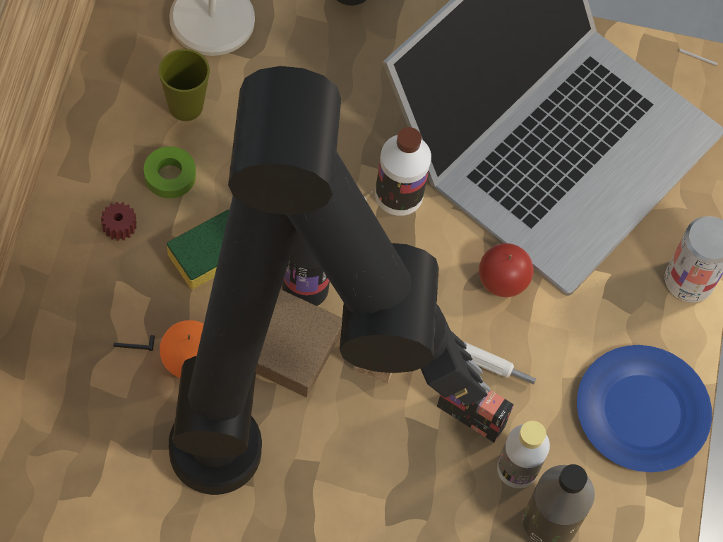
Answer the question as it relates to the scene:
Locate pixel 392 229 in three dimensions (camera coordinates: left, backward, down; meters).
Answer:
(-0.040, -2.257, -0.054)

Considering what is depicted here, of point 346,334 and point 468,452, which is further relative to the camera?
point 468,452

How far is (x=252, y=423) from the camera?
6.853 ft

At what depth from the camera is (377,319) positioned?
153.9cm

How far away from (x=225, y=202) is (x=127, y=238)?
0.136m

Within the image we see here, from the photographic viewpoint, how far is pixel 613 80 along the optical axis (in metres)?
2.367

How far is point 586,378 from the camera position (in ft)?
7.111

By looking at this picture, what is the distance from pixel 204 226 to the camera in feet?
7.228

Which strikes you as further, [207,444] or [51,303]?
[51,303]

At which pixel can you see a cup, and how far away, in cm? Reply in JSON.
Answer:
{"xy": [184, 82], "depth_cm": 230.7}

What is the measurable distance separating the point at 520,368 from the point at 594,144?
34.2 centimetres

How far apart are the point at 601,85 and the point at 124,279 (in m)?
0.698

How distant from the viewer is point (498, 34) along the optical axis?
89.12 inches

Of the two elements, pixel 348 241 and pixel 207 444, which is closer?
pixel 348 241

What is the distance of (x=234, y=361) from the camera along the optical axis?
177.2cm

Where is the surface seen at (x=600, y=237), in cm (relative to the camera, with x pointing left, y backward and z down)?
(-31.1, -225.9, -4.4)

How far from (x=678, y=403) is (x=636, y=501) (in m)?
0.143

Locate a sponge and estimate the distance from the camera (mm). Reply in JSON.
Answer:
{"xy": [198, 250], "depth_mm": 2188}

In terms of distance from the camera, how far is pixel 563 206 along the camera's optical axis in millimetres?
2276
